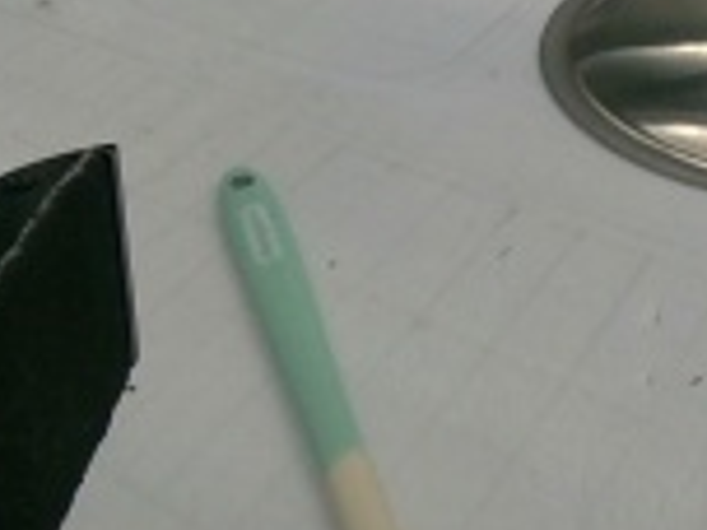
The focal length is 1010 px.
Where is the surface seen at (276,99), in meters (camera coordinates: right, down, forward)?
(-0.024, -0.053, 0.322)

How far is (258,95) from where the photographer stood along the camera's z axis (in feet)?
1.064

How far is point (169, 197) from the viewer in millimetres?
291

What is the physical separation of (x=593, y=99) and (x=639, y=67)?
0.021m

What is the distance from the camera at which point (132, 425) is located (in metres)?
0.231

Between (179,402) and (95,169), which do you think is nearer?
(95,169)

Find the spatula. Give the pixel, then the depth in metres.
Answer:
(341, 425), 0.225 metres

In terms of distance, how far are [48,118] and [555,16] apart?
0.173 meters

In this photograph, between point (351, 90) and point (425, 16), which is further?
point (425, 16)

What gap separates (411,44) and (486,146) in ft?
0.211

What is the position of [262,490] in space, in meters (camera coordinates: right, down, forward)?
(-0.018, 0.046, 0.216)

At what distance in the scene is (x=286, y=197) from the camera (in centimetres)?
28.6

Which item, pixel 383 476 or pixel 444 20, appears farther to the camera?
pixel 444 20

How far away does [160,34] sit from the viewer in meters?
0.361

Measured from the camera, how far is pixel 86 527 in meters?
0.213

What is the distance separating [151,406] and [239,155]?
3.68 inches

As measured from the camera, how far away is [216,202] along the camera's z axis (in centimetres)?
28.6

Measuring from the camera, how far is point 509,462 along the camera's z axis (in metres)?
0.215
